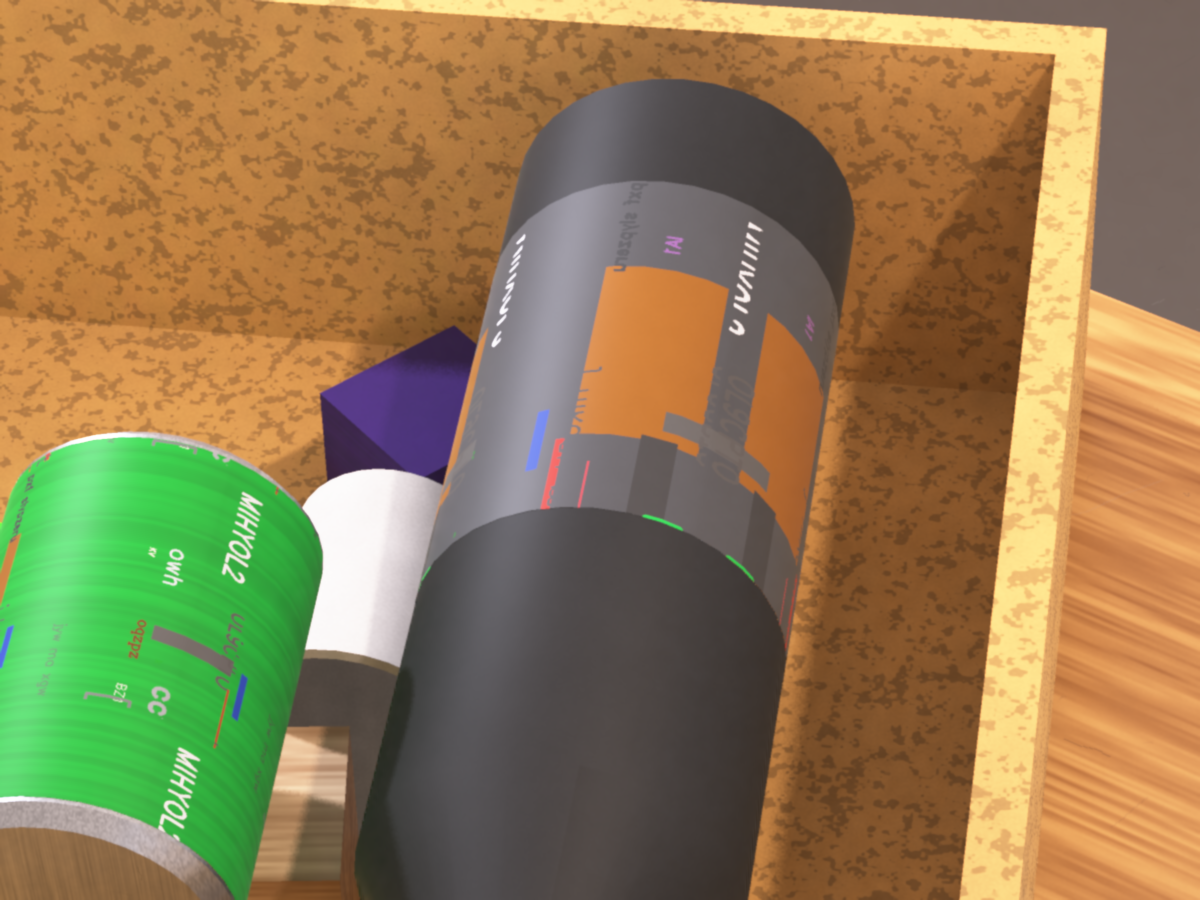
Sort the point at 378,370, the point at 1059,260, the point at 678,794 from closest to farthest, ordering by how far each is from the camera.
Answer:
1. the point at 678,794
2. the point at 1059,260
3. the point at 378,370

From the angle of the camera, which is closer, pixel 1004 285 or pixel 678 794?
pixel 678 794

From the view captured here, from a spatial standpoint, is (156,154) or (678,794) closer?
(678,794)

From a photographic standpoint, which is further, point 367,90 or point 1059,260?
point 367,90

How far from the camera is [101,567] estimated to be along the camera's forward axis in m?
1.006

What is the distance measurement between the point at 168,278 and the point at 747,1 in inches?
64.10

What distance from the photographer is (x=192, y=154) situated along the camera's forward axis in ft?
4.086

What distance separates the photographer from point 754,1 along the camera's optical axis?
2.874m

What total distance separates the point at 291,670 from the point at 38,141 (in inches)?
10.74

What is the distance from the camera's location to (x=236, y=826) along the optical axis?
0.989 metres

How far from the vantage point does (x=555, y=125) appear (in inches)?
45.81

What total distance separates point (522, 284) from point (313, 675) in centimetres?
12.0

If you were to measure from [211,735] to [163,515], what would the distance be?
0.055m

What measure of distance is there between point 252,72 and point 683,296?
0.596 ft

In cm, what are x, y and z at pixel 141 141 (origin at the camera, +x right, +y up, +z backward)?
(-12.4, 8.4, -124.5)

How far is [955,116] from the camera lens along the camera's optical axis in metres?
1.200

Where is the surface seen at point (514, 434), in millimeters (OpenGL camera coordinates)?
(-20, 4, -1071)

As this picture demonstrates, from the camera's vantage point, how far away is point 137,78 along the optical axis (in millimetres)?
1230

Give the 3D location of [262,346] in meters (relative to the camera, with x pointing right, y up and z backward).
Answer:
(-0.094, 0.029, -1.283)

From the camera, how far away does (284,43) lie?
1.215 metres

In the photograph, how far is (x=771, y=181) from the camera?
3.730 feet

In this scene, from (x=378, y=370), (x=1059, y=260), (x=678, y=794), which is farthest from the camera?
(x=378, y=370)

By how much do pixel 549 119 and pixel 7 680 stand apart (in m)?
0.290
